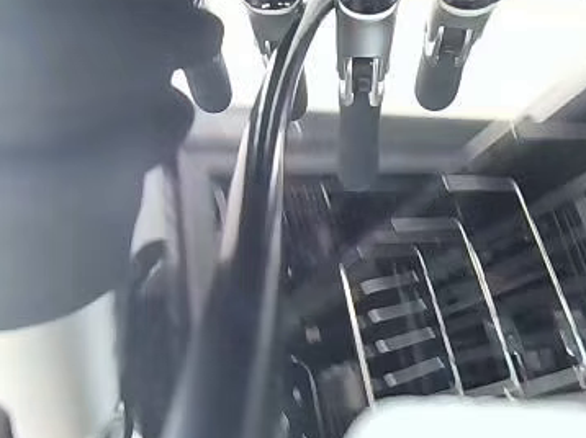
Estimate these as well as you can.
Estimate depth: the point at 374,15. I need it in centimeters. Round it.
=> 13 centimeters
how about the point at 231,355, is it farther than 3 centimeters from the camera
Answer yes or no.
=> yes
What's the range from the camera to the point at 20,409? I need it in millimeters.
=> 97 millimeters
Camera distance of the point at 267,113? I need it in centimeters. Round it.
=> 10 centimeters
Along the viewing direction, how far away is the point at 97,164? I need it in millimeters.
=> 67 millimeters
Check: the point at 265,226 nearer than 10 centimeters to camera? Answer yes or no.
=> yes
